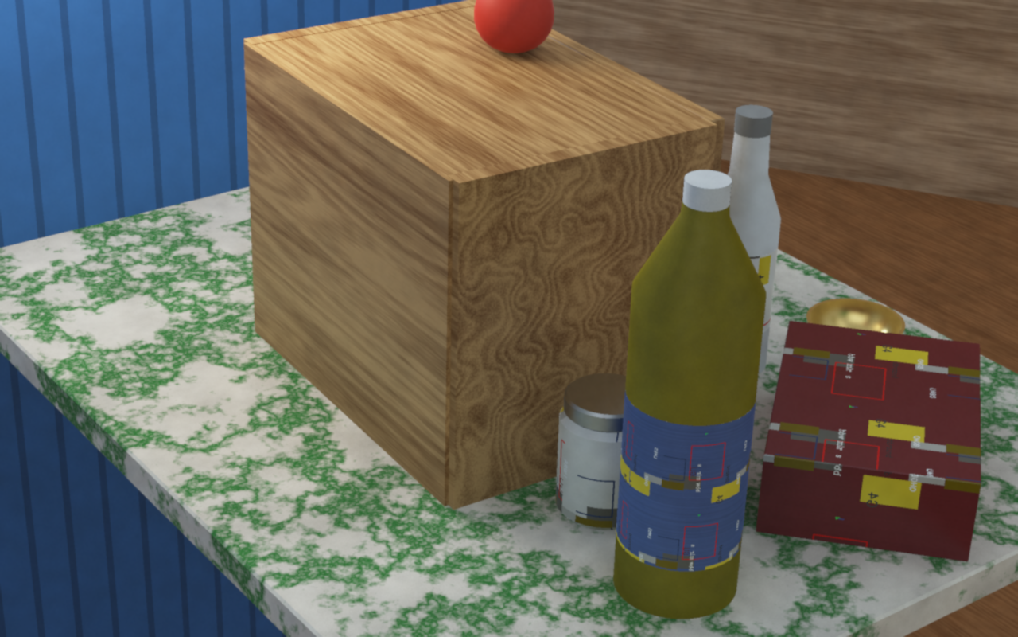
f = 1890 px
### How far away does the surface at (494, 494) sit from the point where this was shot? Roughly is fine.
It's 1.4 m away.

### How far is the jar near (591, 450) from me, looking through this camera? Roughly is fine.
1.4 m.

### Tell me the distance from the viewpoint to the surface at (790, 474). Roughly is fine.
It's about 1.4 m away.

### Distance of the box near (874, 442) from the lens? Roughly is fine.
About 1.4 m from the camera.

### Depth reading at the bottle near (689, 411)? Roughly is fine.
The depth is 1.2 m.

